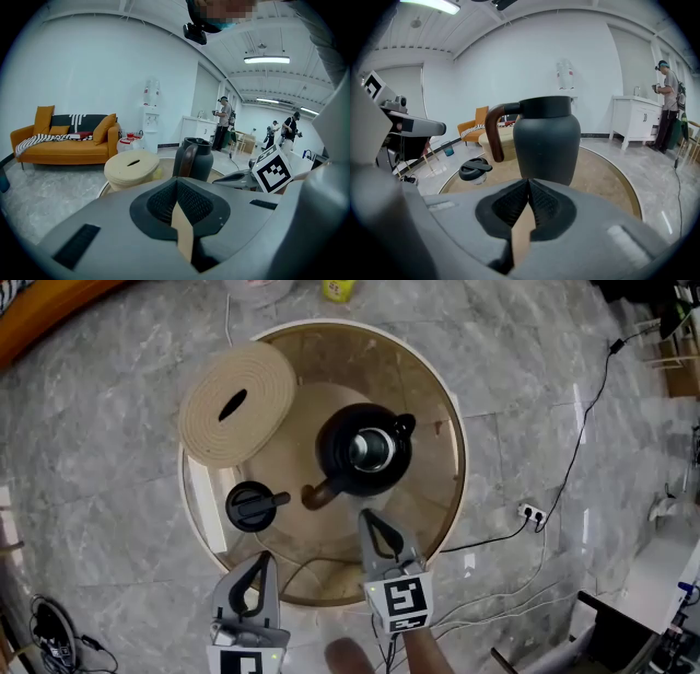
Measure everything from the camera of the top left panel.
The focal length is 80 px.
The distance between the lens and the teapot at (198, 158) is 22.7 cm.
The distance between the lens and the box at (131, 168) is 23.1 cm.
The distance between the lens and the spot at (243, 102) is 412.6 cm.
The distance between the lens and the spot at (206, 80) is 231.8 cm.
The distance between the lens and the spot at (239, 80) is 264.9 cm.
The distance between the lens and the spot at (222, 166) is 145.8 cm.
